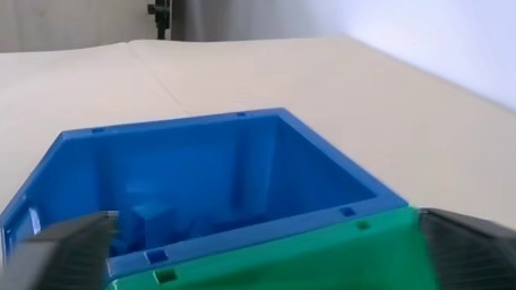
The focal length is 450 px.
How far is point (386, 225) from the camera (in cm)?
19.4
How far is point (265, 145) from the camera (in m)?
0.29
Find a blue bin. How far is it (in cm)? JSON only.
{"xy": [197, 187], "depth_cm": 28.4}
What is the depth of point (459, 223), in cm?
8.6
